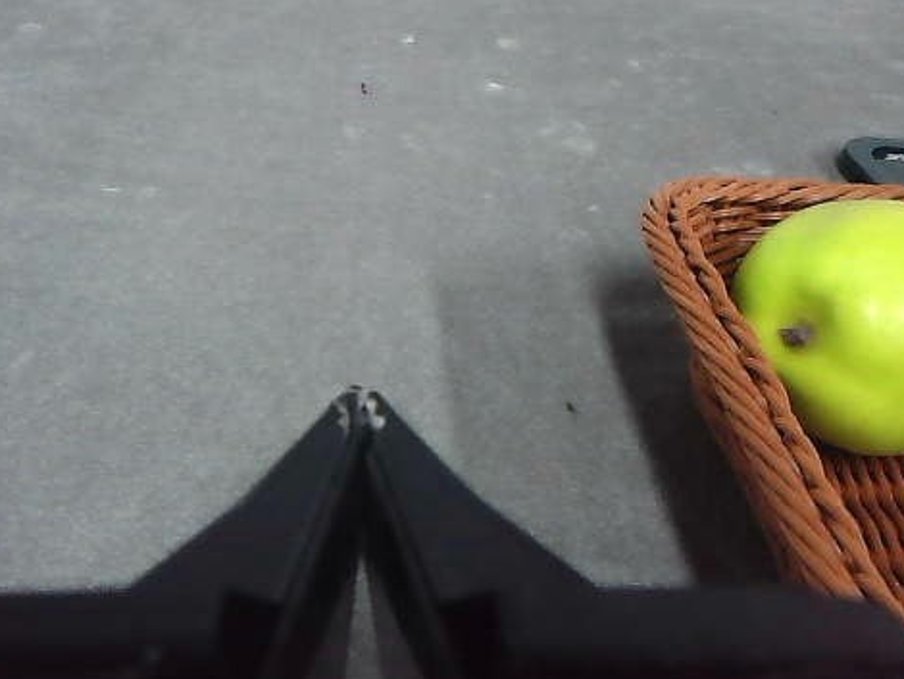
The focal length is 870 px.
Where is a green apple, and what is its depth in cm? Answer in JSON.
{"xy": [849, 291], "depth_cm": 22.9}
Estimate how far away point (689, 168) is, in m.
0.440
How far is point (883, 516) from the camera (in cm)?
24.4
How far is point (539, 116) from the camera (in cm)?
48.0
